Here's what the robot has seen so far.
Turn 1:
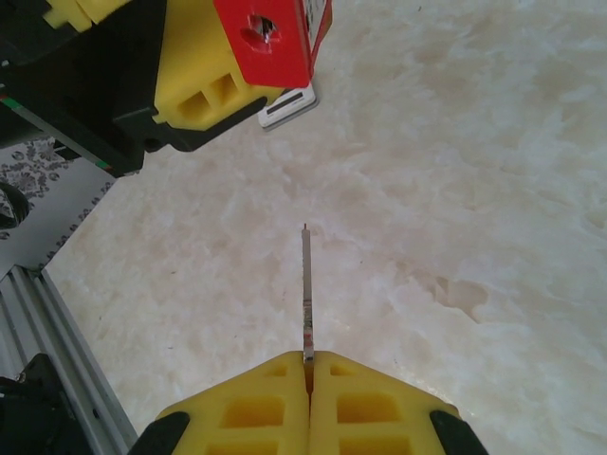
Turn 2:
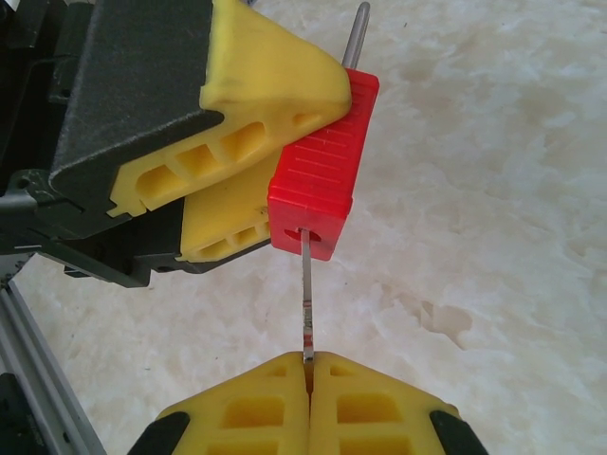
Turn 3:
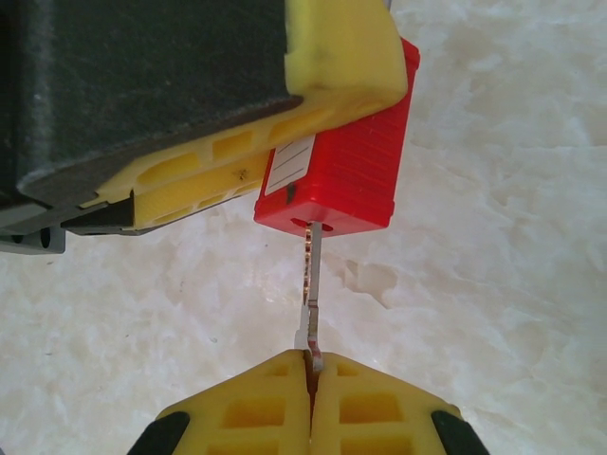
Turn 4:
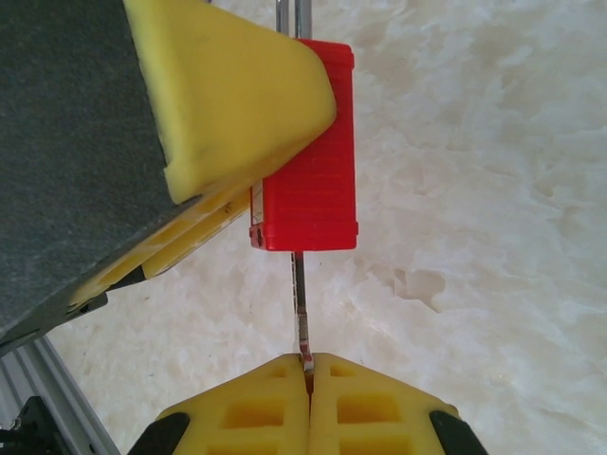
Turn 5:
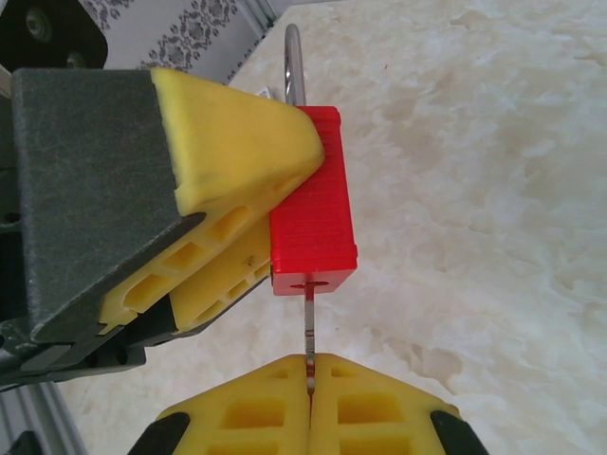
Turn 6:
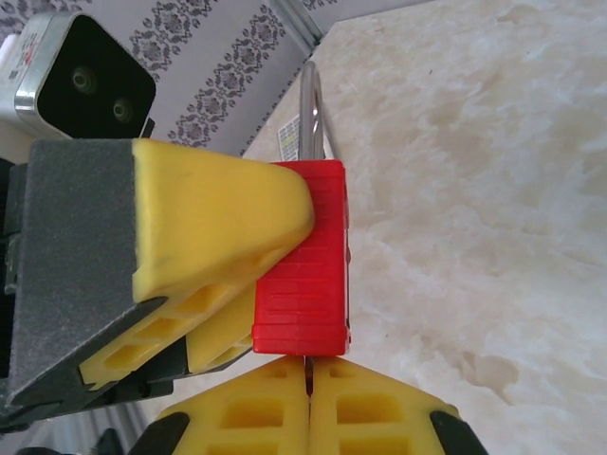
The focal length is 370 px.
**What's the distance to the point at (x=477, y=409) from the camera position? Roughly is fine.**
About 260 millimeters

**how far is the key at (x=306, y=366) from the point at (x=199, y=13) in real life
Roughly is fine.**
About 717 millimeters

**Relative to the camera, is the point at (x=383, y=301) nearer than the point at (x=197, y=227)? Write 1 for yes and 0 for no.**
0

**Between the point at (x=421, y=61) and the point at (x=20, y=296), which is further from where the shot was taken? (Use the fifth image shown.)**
The point at (x=421, y=61)

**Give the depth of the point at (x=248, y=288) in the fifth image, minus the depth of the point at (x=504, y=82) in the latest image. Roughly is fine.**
-252 millimeters

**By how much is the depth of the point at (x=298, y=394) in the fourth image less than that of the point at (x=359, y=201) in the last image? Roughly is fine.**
363 millimeters

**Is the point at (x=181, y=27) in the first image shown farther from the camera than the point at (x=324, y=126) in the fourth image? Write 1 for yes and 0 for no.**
1

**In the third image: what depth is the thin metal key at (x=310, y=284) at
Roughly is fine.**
About 93 millimeters

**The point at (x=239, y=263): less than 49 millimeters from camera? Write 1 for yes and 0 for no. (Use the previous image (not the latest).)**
0

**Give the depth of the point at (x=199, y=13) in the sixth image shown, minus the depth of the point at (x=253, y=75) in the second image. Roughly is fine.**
560 millimeters

